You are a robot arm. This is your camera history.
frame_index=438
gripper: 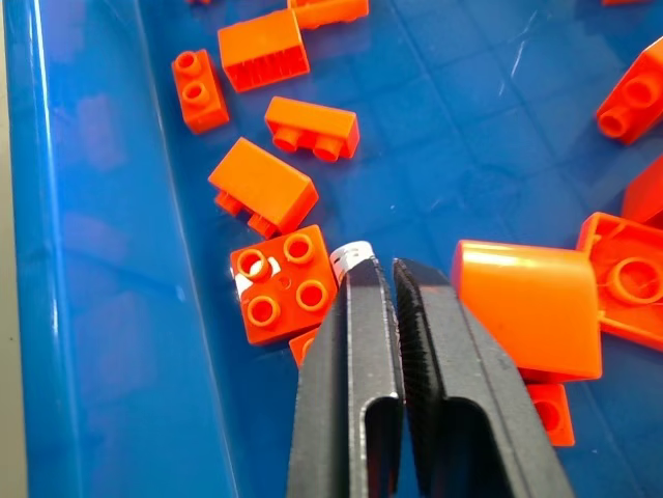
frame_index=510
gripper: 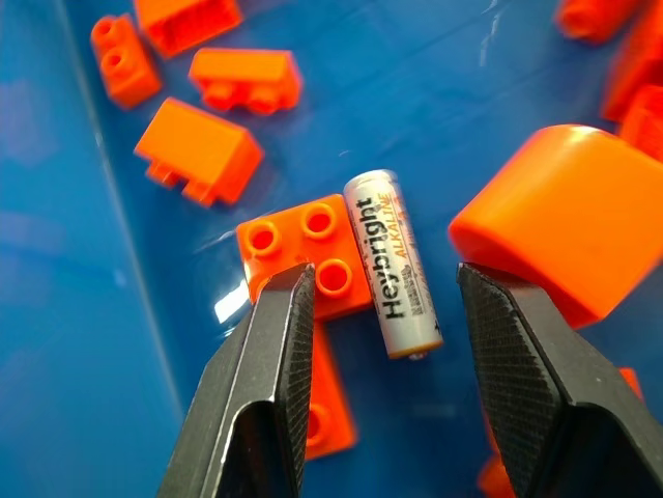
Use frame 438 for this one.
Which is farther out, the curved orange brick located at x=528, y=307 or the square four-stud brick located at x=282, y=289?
The square four-stud brick is the farther one.
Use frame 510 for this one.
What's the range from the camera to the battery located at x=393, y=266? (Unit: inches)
Roughly 4.2 inches from the viewpoint.
